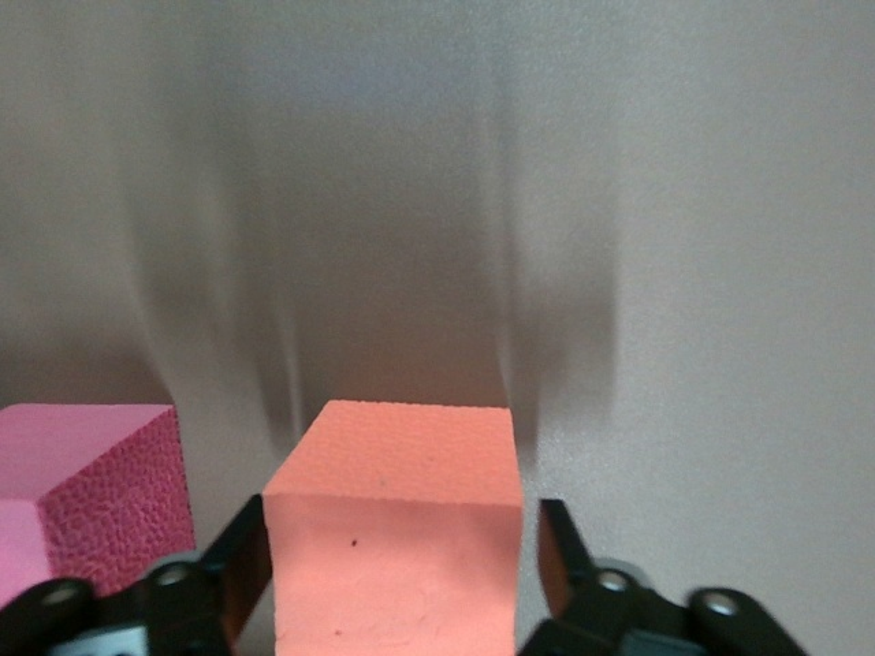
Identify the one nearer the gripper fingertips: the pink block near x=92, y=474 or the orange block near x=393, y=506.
The orange block.
